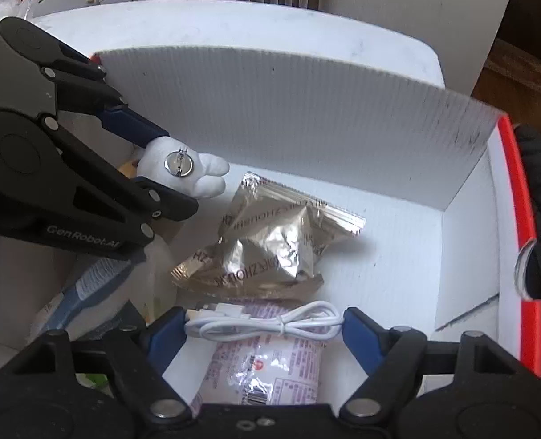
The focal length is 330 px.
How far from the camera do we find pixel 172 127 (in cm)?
24.4

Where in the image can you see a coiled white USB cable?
(265, 324)

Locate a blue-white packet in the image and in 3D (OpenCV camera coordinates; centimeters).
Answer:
(91, 287), at (-8.6, 3.1, 14.1)

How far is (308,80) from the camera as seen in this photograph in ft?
0.601

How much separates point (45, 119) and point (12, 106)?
0.016 m

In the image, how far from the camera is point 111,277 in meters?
0.144

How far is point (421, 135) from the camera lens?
190mm

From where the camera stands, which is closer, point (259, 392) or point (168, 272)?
point (259, 392)

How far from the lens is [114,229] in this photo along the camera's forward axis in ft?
0.369

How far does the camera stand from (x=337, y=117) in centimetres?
20.1

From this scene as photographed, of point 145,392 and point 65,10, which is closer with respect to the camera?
point 145,392

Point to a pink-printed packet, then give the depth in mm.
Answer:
(269, 368), 145 mm

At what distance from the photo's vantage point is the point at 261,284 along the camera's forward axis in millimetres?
174

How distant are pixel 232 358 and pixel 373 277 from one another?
11.3 cm

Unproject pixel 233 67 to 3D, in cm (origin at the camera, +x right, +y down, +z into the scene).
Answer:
(-2.3, -9.3, 18.8)

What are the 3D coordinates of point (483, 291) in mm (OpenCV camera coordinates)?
(110, 35, 142)

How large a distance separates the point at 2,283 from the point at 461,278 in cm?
28.0

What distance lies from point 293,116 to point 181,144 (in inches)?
2.90

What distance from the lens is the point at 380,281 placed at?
0.702 feet

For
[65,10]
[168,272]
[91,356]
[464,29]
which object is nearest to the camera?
[91,356]
